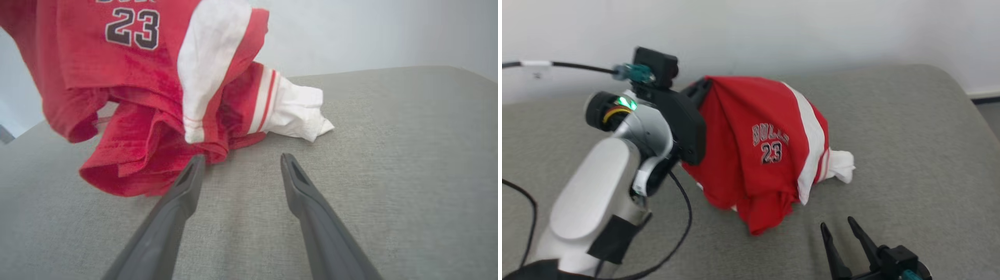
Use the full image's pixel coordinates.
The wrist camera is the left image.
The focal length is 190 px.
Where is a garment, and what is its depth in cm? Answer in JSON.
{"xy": [148, 85], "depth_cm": 14.7}
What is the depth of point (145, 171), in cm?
17.4
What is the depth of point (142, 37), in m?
0.138
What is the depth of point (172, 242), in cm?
6.8
